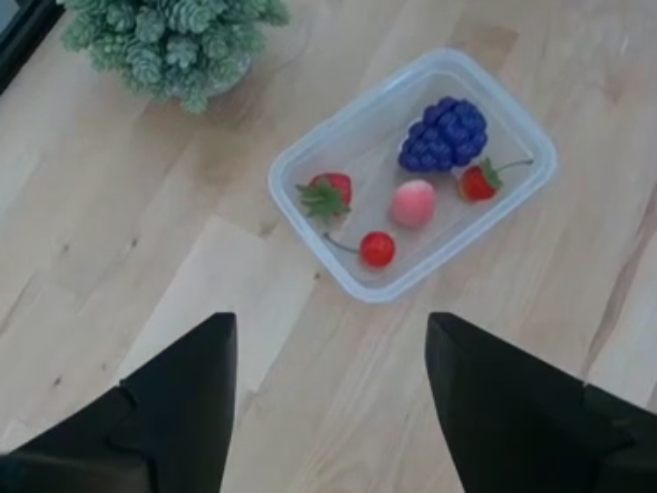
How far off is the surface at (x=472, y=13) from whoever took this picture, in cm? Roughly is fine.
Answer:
approx. 48 centimeters
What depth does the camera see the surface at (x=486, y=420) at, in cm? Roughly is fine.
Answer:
approx. 8 centimeters
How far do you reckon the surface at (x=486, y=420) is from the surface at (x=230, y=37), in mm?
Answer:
approx. 334 millimeters
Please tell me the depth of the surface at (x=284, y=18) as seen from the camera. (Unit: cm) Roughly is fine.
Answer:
approx. 39 centimeters
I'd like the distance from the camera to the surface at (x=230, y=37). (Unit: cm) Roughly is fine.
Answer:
approx. 36 centimeters
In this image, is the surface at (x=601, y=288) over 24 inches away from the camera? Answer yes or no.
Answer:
no
